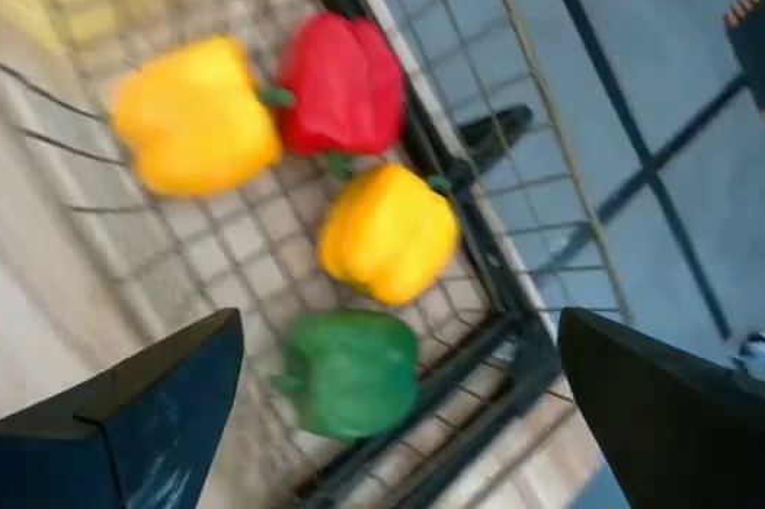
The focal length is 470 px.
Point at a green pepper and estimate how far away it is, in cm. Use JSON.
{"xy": [352, 371], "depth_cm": 25.6}
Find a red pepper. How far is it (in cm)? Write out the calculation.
Position in the image: (345, 85)
Edges: (341, 15), (341, 153)
Apparent span = 153 − 15 = 138 px
True span ≈ 7.9 cm
Distance from the camera = focal length × true span / apparent span = 470 × 7.9 / 138 = 26.9 cm
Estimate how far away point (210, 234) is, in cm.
29.3
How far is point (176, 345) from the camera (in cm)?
8.3
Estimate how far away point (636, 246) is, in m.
1.74
